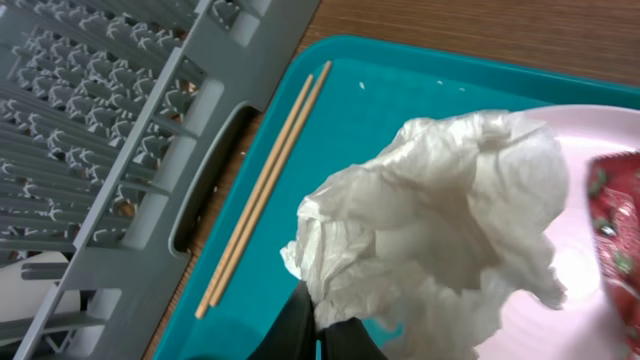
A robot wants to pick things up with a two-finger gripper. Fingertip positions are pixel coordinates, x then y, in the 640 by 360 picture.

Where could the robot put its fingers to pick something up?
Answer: [[114, 63], [132, 92]]

